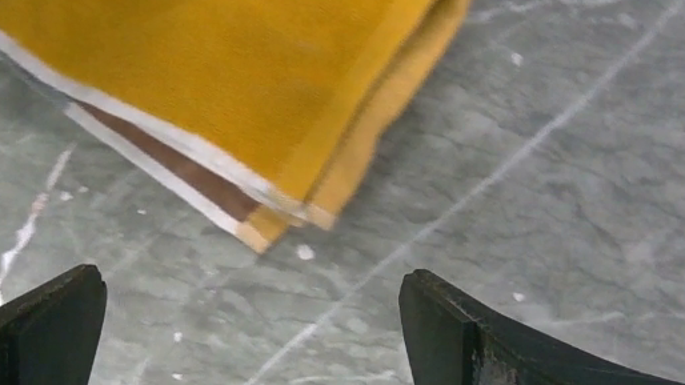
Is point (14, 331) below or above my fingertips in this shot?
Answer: Below.
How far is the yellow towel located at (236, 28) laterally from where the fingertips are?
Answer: 1.0 cm left.
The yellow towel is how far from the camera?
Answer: About 23.5 cm.
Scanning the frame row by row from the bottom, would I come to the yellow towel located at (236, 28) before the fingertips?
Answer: No.
